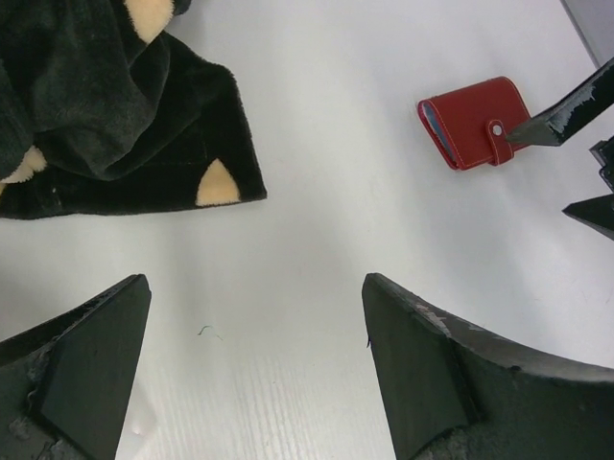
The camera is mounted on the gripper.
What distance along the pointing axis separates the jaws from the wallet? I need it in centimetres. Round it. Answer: 24cm
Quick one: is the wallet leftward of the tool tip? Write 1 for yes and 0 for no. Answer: 0
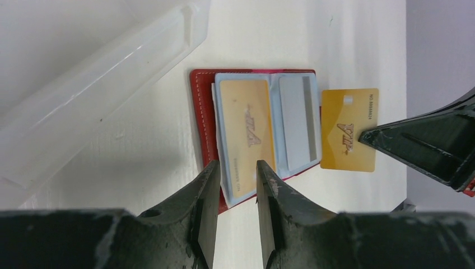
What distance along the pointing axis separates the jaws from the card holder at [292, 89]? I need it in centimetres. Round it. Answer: 10cm
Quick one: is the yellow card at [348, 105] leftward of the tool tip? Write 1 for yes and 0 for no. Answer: 0
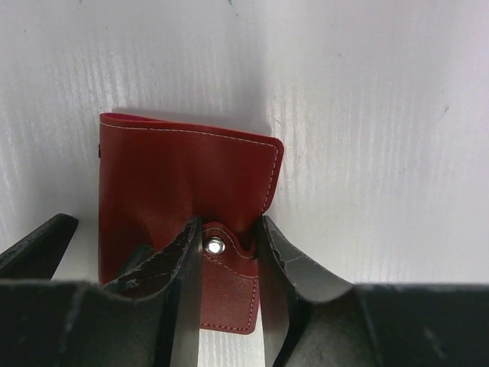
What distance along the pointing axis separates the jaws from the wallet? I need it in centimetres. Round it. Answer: 1cm
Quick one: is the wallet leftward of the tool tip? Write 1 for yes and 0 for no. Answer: 1
